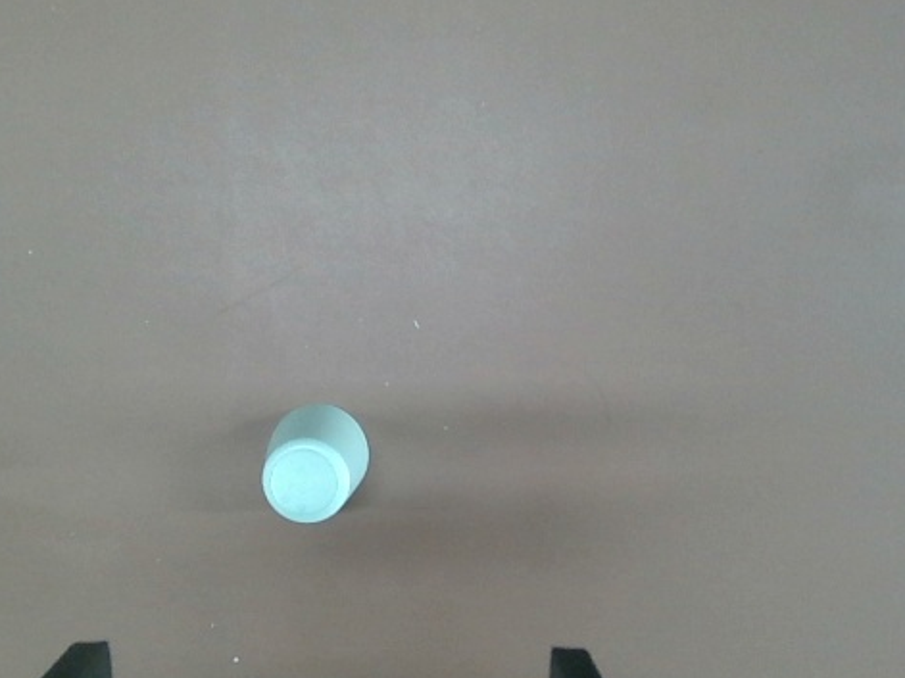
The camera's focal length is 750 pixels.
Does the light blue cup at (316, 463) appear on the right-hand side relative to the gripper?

no

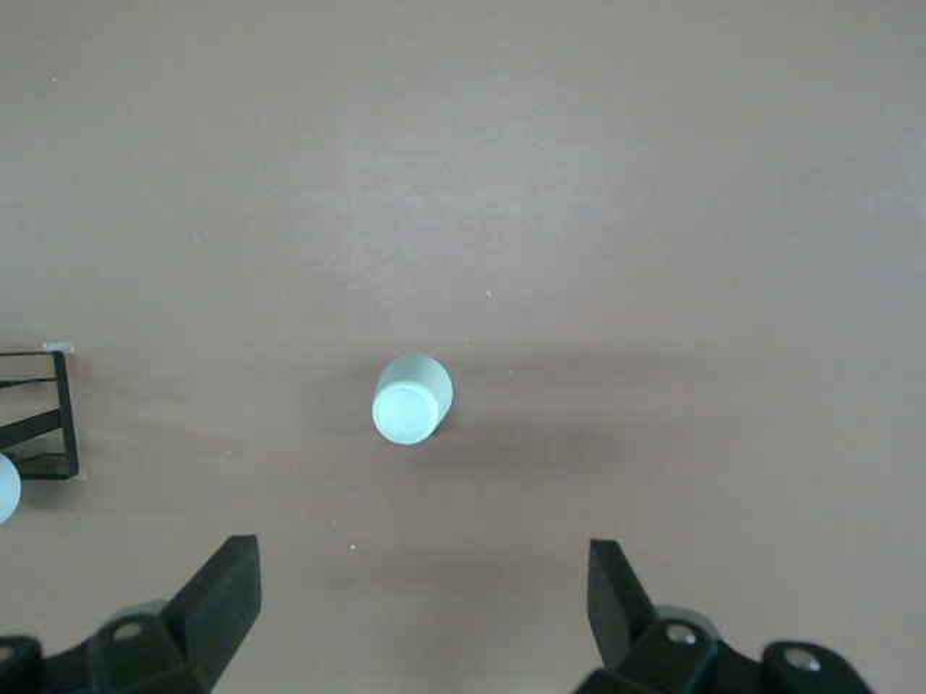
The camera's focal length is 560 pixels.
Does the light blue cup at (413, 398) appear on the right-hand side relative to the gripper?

no

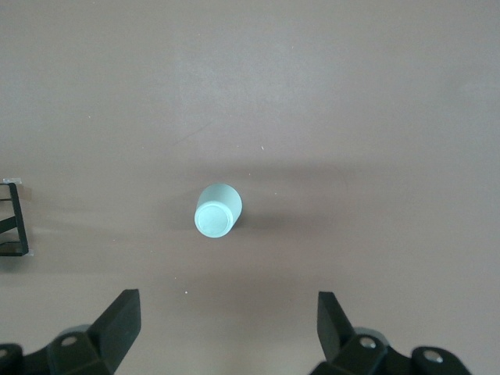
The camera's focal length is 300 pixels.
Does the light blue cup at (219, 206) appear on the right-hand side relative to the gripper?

no

